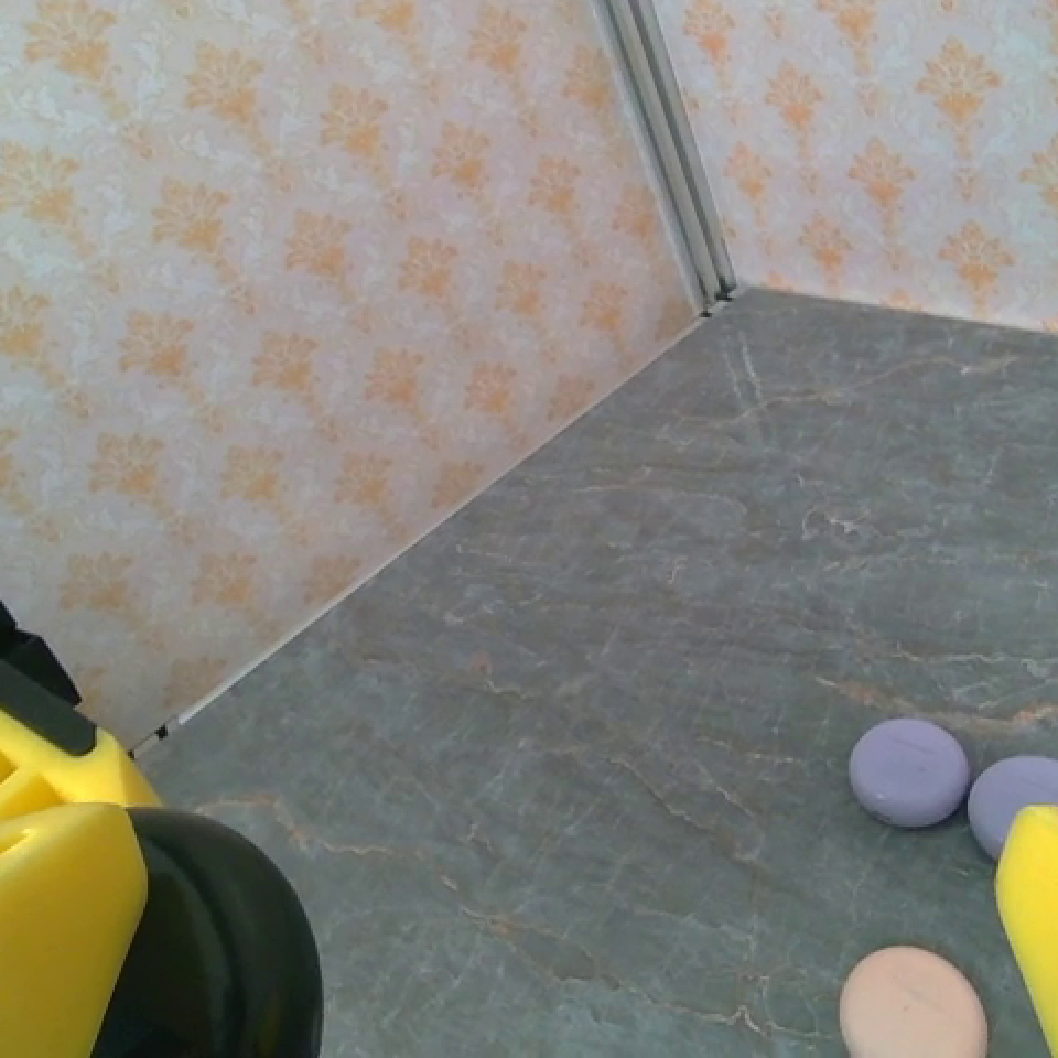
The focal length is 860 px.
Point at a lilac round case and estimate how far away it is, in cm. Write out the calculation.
Location: (907, 765)
Endpoints: (849, 773), (968, 773)
Size in the image = 968 - 849 = 119 px
Physical size: about 4.8 cm
Depth = focal length * physical size / size in the image = 860 * 4.8 / 119 = 34.7 cm
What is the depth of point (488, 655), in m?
0.56
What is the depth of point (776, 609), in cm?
49.5
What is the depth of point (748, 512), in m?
0.57
